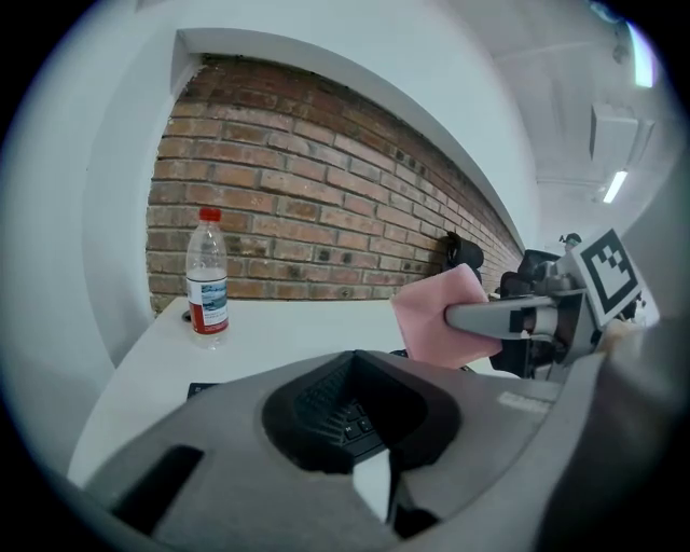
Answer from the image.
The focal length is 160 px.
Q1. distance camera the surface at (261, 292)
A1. 431 mm or so.

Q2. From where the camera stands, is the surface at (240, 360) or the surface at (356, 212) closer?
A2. It looks like the surface at (240, 360) is nearer.

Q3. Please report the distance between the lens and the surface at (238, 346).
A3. Close to 248 mm.

